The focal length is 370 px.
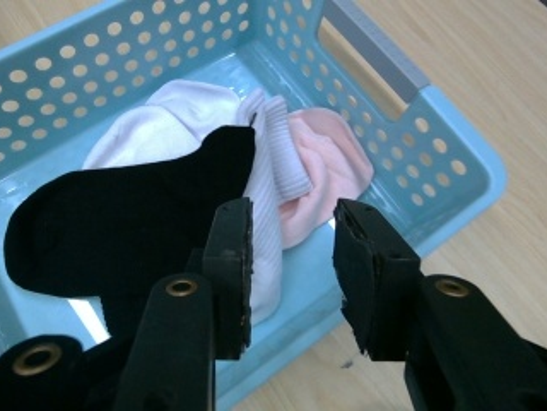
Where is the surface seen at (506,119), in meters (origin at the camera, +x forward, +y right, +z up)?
(0.292, 0.180, 0.067)

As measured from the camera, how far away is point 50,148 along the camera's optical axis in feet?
0.838

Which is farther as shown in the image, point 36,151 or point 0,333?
point 36,151

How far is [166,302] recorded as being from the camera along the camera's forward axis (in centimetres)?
6.5

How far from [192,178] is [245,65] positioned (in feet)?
0.402

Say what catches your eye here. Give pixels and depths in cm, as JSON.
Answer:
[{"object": "pink sock", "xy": [327, 163], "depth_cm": 25.1}, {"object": "white sock", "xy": [147, 129], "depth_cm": 24.8}, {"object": "black sock", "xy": [111, 213], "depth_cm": 23.0}]

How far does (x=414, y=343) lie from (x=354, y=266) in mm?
20

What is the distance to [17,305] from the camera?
0.741 feet

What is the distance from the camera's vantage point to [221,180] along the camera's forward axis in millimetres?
204

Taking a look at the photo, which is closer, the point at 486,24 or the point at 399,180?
the point at 399,180

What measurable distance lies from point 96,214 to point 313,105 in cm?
17.0

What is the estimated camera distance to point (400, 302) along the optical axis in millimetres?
75

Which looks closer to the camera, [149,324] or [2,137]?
[149,324]

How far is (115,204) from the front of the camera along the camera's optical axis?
0.231 meters

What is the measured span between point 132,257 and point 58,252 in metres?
0.051

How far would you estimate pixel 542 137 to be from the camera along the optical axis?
0.288 metres

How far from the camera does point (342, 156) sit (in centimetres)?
25.4

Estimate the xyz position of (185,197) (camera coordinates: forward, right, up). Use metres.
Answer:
(0.218, -0.052, 0.005)
